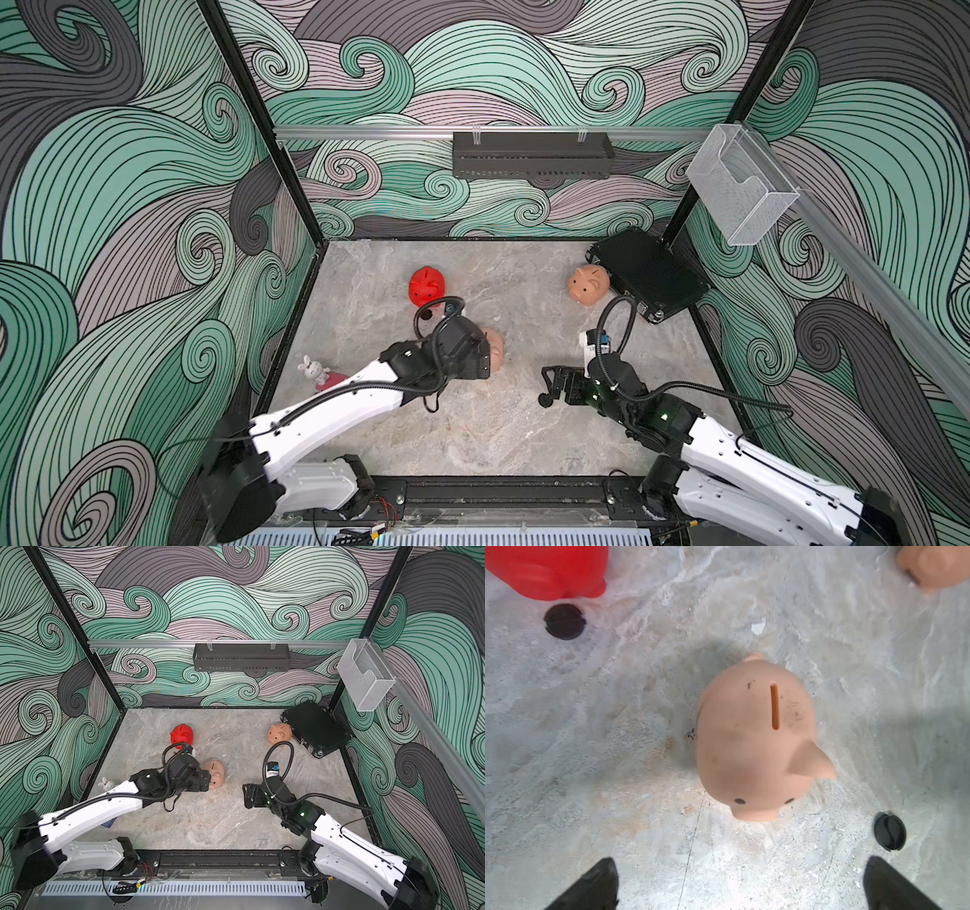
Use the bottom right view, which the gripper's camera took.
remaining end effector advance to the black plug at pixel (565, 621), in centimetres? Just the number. 20.5
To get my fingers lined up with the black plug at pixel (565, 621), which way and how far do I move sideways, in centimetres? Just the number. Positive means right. -17.6
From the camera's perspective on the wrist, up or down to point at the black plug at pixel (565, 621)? up
